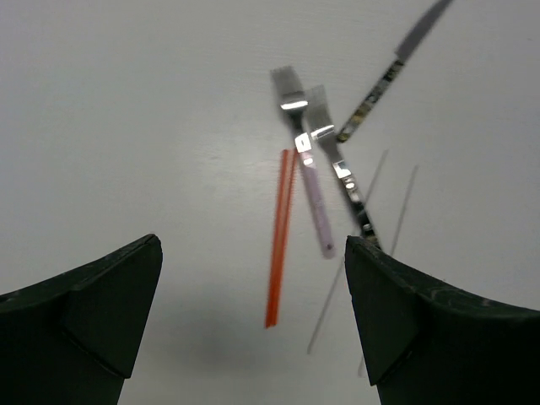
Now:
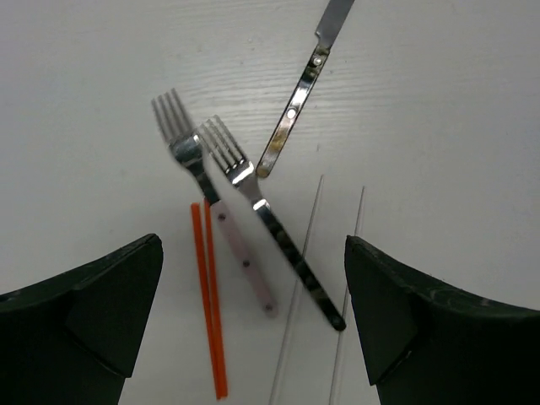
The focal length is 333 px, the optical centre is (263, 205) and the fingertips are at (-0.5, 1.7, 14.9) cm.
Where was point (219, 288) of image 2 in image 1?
[290, 223]
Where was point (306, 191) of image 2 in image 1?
[373, 158]
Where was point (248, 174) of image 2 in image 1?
[332, 136]
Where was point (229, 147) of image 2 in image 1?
[322, 113]
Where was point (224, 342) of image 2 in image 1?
[284, 271]
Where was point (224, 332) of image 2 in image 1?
[285, 262]
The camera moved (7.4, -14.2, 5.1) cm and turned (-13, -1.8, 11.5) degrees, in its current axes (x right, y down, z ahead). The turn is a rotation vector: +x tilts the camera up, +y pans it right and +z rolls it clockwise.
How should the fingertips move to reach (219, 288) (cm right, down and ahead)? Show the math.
In image 1: (290, 223)
Lens distortion: small
Corrected for the turn = (290, 223) rotated by (13, 1.8, -11.5) degrees = (296, 140)
Parallax in y = 140 − 288 = -148 px
Pixels from centre = 140 − 205 = -65 px
Depth = (focal length × move down − pixels from centre × move ahead) ÷ parallax = (333 × (-14.2) − (-65) × 5.1) ÷ (-148) = (-4728.6 − (-331.5)) ÷ (-148) = -4397.1 ÷ (-148) = 29.7 cm
Right of the camera = (x − centre x) × depth ÷ focal length = (219 − 263) × 29.7 ÷ 333 = -3.9 cm
Down from the camera = (y − centre y) × depth ÷ focal length = (288 − 205) × 29.7 ÷ 333 = 7.4 cm
Offset = (right, down, depth) − fingertips = (-3.9, 7.4, 29.7) − (-0.5, 1.7, 14.9) = (-3.4, 5.7, 14.8) cm
Between the fingers? no
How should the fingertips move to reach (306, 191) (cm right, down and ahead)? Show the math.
In image 1: (373, 158)
Lens distortion: small
Corrected for the turn = (373, 158) rotated by (13, 1.8, -11.5) degrees = (372, 52)
Parallax in y = 52 − 191 = -139 px
Pixels from centre = 52 − 205 = -153 px
Depth = (focal length × move down − pixels from centre × move ahead) ÷ parallax = (333 × (-14.2) − (-153) × 5.1) ÷ (-139) = (-4728.6 − (-780.3)) ÷ (-139) = -3948.3 ÷ (-139) = 28.4 cm
Right of the camera = (x − centre x) × depth ÷ focal length = (306 − 263) × 28.4 ÷ 333 = 3.7 cm
Down from the camera = (y − centre y) × depth ÷ focal length = (191 − 205) × 28.4 ÷ 333 = -1.2 cm
Offset = (right, down, depth) − fingertips = (3.7, -1.2, 28.4) − (-0.5, 1.7, 14.9) = (4.2, -2.9, 13.5) cm
Between the fingers? no
